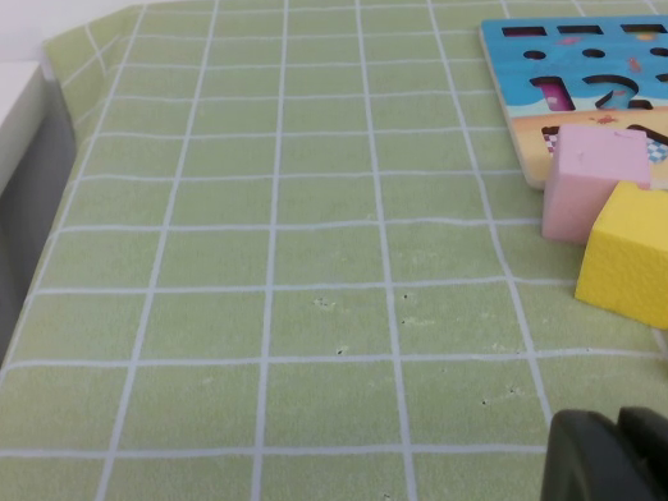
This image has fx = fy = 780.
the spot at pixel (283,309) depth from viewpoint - 303 mm.
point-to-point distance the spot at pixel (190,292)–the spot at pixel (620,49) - 315 mm.
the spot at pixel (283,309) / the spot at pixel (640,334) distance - 133 mm.
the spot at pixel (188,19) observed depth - 544 mm.
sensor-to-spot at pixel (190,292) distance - 312 mm.
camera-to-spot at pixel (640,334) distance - 291 mm.
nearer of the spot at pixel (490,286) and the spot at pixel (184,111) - The spot at pixel (490,286).
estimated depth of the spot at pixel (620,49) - 479 mm.
